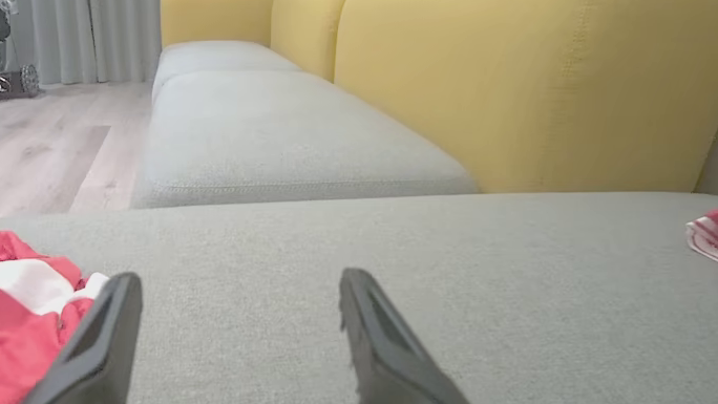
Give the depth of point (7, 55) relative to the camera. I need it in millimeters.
Somewhere near 3154 millimeters.
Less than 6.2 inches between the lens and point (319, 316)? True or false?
false
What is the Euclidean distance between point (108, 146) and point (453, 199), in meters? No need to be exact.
Around 1.82 meters, point to point.
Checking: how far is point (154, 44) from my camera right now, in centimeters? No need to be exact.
The depth is 354 centimeters.
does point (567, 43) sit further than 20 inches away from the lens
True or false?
true
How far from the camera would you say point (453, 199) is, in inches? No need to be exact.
It's roughly 25 inches from the lens.
